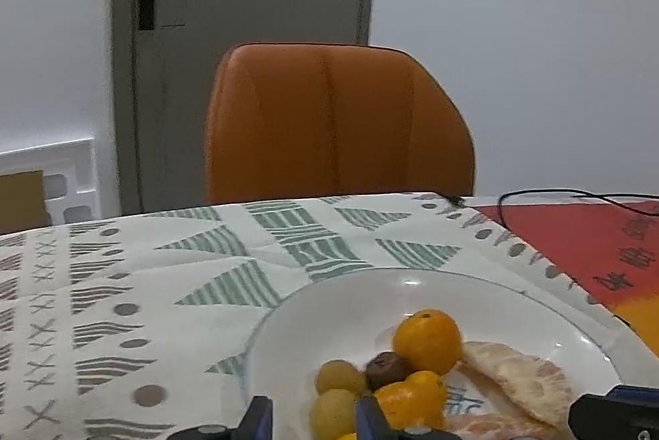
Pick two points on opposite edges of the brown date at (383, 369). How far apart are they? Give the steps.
True size ≈ 2.5 cm
Opposite edges: (364, 376), (408, 360)
Size in pixels = √((408 − 364)² + (376 − 360)²) = 47 px
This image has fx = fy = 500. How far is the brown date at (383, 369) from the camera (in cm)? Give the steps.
Depth = focal length × true size ÷ size in pixels = 500 × 2.5 ÷ 47 = 26.6 cm
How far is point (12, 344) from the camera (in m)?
0.289
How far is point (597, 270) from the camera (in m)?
0.454
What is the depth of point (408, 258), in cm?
42.5
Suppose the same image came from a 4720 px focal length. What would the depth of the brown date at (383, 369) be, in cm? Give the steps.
Depth = focal length × true size ÷ size in pixels = 4720 × 2.5 ÷ 47 = 251.1 cm
